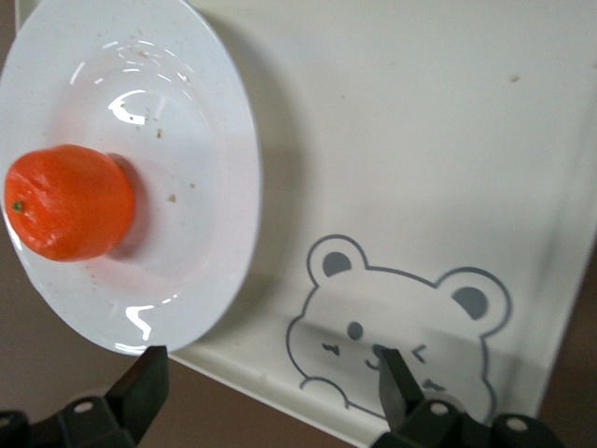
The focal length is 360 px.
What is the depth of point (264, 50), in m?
0.202
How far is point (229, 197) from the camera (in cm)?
19.9
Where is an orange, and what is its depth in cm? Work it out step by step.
Pixel: (69, 200)
Edge pixels: (57, 146), (82, 259)
Size in the image = √((82 − 57)² + (259 − 146)²) = 116 px
True size ≈ 6.9 cm
Depth = focal length × true size ÷ size in the image = 360 × 6.9 ÷ 116 = 21.4 cm
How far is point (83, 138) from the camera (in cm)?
25.6
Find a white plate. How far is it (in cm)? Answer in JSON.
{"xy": [133, 79], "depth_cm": 22.7}
